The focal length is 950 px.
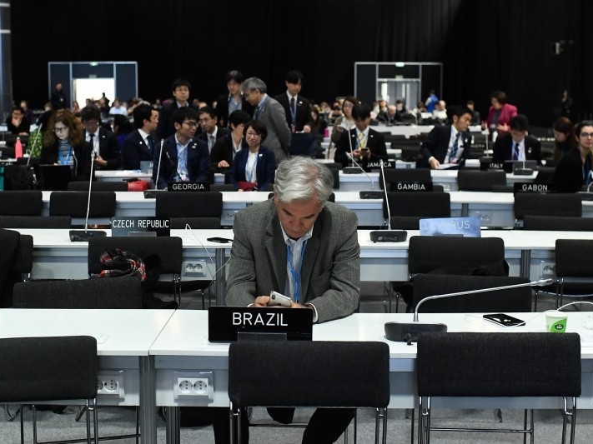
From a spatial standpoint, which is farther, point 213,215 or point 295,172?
point 213,215

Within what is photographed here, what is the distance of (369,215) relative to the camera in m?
6.56

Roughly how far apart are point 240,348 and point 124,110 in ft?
56.3

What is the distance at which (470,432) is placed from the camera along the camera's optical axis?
12.9 ft

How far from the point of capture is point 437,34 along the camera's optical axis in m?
23.8

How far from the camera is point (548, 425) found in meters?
4.04

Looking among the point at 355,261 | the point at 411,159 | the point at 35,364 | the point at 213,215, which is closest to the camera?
the point at 35,364

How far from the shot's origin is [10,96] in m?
20.2

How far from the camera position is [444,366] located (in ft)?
8.96

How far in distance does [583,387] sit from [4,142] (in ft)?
40.3

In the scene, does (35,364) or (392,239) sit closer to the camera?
(35,364)

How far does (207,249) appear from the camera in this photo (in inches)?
183

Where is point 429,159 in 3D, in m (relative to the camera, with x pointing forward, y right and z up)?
(9.13, 1.28, 0.60)

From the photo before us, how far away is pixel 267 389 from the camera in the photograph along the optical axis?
8.83 feet

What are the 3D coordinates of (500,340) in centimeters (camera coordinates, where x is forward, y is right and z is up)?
(274, 59, -34)

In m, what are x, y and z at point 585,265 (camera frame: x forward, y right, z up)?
(4.52, 1.38, -0.21)

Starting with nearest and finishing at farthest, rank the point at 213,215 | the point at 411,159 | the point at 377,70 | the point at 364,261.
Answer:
the point at 364,261 → the point at 213,215 → the point at 411,159 → the point at 377,70

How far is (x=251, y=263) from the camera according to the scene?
325 centimetres

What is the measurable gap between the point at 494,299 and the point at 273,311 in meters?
1.15

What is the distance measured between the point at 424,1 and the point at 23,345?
2217 centimetres

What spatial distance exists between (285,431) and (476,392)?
1.34 meters

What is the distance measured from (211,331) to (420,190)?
388 centimetres

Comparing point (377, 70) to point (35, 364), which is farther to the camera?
point (377, 70)
